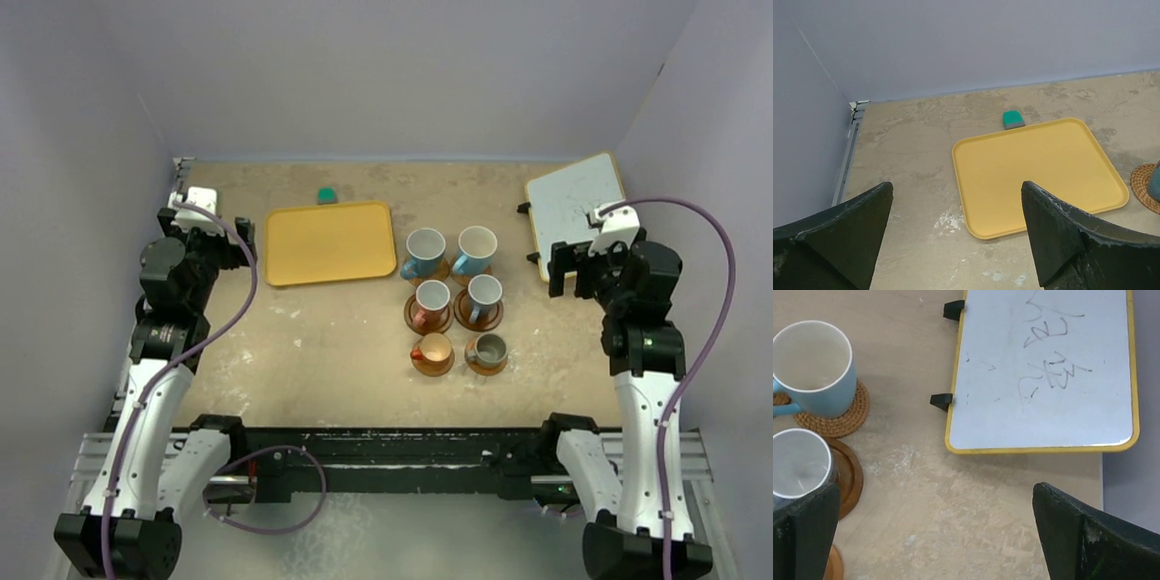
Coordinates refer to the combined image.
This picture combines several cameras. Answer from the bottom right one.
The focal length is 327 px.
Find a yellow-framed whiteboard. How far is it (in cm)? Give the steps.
Pixel: (1045, 351)
Edges: (956, 353), (1135, 350)
Size in pixels = sqrt((1135 - 956)**2 + (353 - 350)**2) = 179 px
Physical size ~ 21.2 cm
Distance = focal length * physical size / size in pixels = 327 * 21.2 / 179 = 38.7 cm
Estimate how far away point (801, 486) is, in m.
0.380
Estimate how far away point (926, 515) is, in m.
0.406
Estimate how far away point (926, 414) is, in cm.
44.3
